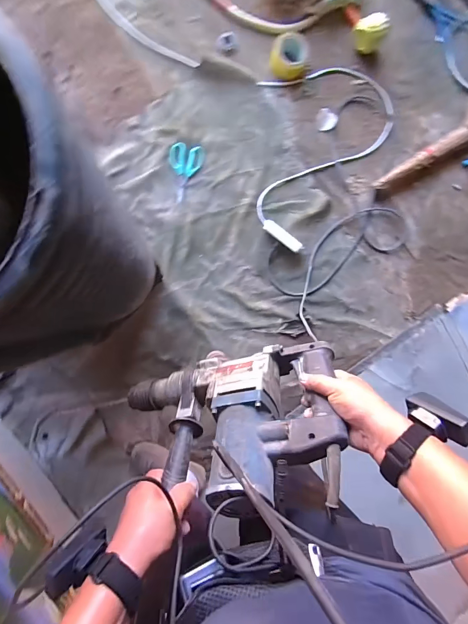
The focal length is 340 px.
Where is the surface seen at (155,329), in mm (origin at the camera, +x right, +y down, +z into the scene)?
(-253, 57, 1078)

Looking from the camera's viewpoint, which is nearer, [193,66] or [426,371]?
[193,66]

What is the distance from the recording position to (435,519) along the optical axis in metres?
0.32

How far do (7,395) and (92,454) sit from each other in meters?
0.32

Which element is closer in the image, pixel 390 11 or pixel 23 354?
pixel 23 354

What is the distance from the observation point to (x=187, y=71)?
104.2 centimetres

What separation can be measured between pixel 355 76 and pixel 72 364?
1.31 meters

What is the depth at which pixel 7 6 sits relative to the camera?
93.4cm

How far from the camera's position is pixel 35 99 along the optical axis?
27.2 cm

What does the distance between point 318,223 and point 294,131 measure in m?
0.31

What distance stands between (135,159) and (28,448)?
3.031 feet

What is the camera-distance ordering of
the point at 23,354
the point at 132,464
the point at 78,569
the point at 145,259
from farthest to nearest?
1. the point at 132,464
2. the point at 145,259
3. the point at 23,354
4. the point at 78,569

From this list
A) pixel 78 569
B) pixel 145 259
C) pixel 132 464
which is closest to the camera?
pixel 78 569

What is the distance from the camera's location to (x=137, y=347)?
105.9 cm

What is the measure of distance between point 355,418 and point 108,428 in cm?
91.5

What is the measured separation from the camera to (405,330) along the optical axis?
3.770 ft

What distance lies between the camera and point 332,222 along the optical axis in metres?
1.12

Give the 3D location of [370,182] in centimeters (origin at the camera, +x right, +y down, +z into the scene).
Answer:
(45.7, -43.3, 112.3)

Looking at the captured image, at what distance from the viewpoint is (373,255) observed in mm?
1171

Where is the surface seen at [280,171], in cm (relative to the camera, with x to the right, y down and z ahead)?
(15.2, -45.9, 109.6)

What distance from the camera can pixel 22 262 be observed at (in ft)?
0.91

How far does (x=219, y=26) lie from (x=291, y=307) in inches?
35.07
